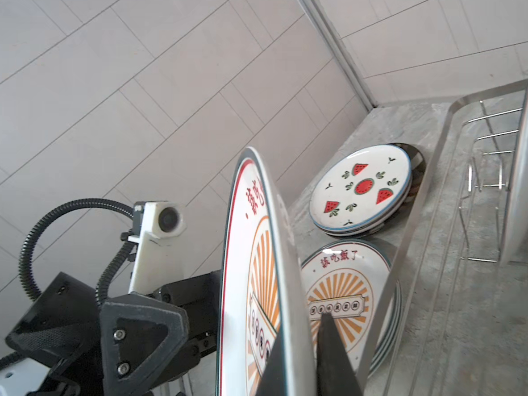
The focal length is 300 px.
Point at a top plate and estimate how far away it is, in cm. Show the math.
Location: (359, 189)
Opposite edges: (316, 224), (405, 153)
Apparent size = √((405 - 316)² + (224 - 153)²) = 114 px
Actual size ≈ 20.4 cm
Distance = focal length × actual size / apparent size = 300 × 20.4 / 114 = 53.7 cm
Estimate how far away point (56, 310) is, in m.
0.271
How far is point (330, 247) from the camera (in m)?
0.491
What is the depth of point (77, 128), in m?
0.598
